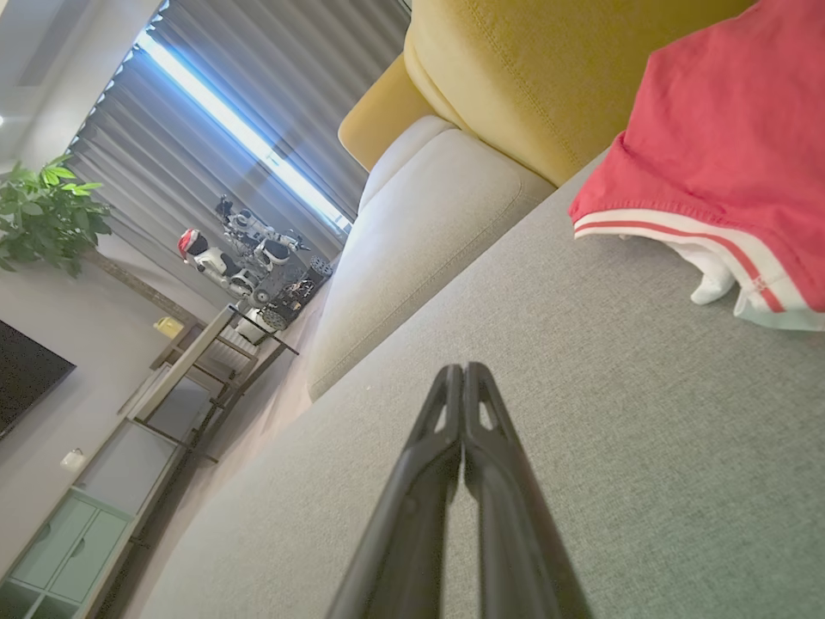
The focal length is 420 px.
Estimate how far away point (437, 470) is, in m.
0.07
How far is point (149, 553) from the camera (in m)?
2.07
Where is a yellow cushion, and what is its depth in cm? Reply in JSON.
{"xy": [525, 67], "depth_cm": 50.0}
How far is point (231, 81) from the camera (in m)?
3.18
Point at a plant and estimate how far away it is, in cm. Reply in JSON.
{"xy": [48, 216], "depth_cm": 269.8}
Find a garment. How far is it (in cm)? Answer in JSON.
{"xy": [808, 160], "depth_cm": 15.9}
